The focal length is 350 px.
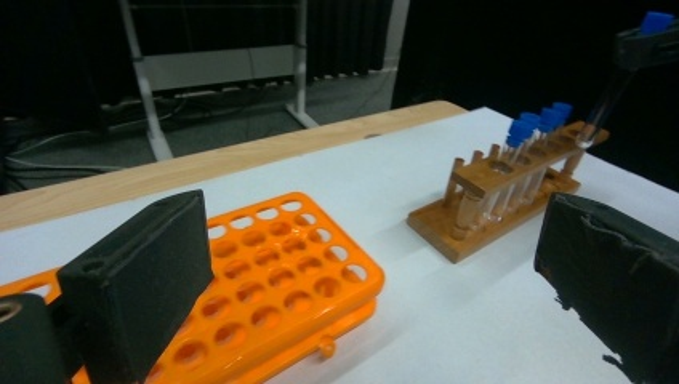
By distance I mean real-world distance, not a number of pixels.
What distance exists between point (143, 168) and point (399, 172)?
1.071 feet

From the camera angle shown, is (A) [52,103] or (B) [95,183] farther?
(A) [52,103]

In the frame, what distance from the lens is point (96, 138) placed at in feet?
5.433

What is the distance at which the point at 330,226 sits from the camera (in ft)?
0.925

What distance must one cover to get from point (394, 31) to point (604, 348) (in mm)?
2759

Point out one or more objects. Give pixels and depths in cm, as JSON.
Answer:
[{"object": "lifted tube", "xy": [607, 103], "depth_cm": 31.6}]

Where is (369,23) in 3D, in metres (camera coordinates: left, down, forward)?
(-0.208, -1.202, 2.455)

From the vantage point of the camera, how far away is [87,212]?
13.37 inches

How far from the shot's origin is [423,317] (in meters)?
0.277

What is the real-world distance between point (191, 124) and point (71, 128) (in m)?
0.523

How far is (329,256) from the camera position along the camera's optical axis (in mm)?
263

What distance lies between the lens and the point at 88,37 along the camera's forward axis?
5.560ft

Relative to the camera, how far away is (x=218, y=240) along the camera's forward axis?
0.849 feet

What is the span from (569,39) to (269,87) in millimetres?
1797

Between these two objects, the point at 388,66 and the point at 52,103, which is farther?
the point at 388,66

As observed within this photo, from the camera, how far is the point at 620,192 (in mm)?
452

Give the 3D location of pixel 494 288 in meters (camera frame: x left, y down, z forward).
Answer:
(-0.136, 0.085, 0.306)

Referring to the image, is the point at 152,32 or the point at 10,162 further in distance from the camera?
the point at 152,32
